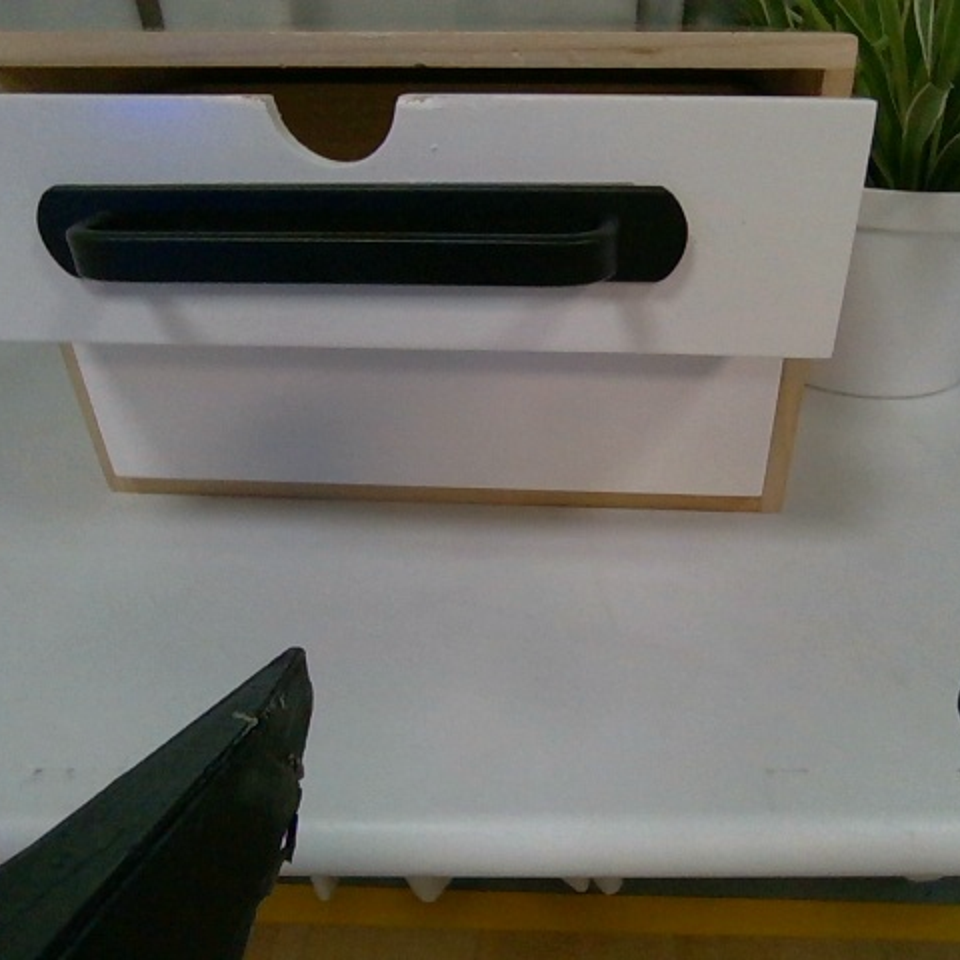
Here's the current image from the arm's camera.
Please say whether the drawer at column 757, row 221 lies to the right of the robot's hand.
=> yes
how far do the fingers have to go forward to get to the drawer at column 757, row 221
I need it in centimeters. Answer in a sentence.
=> The forward distance from the fingertips along the gripper's axis to the drawer at column 757, row 221 is 18.1 centimeters.
